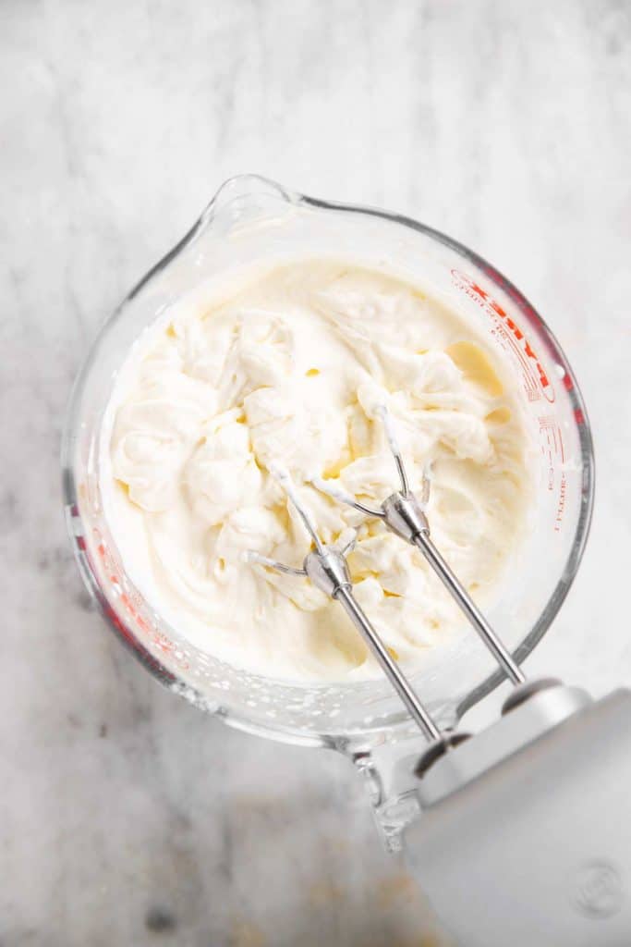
Width of the glass measuring cup @ column 545, row 407 greater than 13 cm? True or false? Answer: true
How long would a straight line from the beater shaft @ column 388, row 664 to the glass measuring cup @ column 545, row 407 be? Roughly is fine. Answer: Close to 11 cm.
Would a 9.3 cm slot accommodate the glass rim @ column 396, row 714 widthwise? True or false? Answer: false
